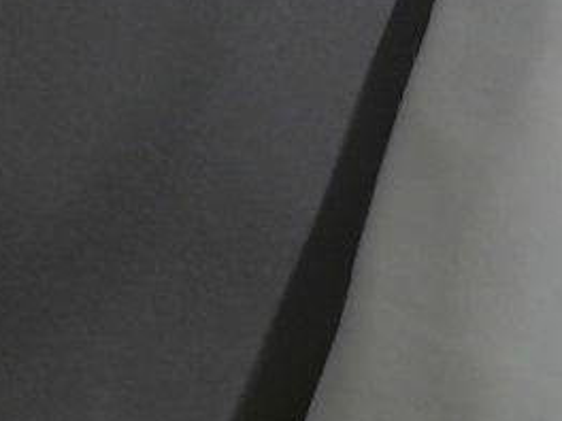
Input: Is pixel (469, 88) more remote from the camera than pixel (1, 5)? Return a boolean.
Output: True
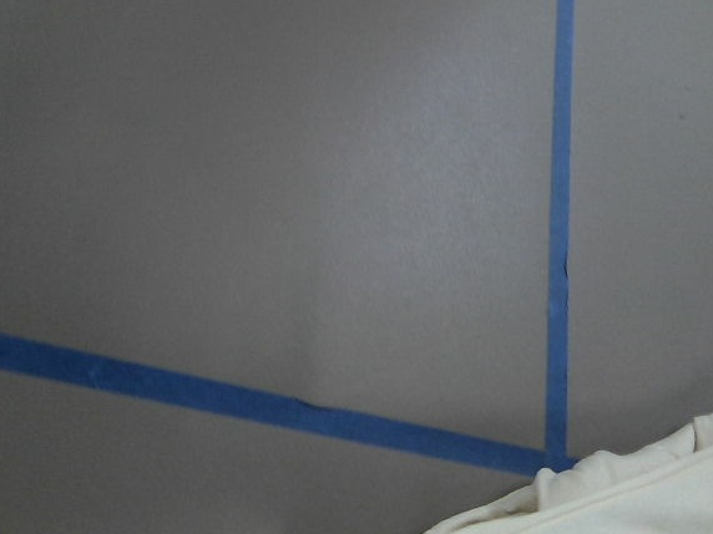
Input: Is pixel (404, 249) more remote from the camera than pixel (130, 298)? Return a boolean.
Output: True
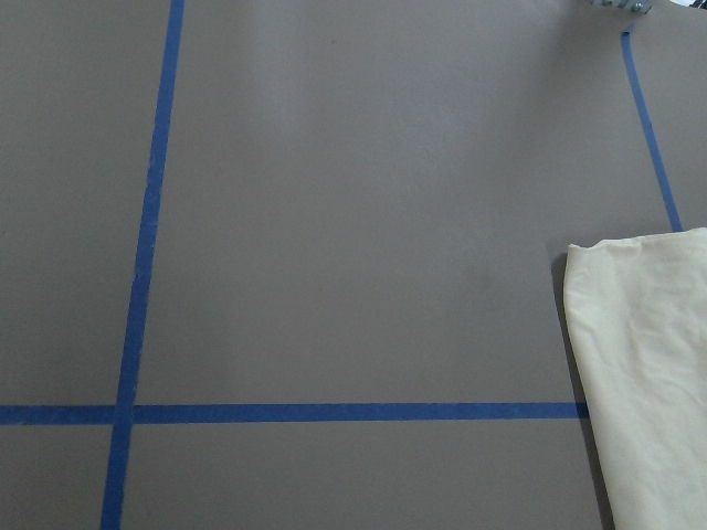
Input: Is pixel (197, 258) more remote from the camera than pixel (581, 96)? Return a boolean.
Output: False
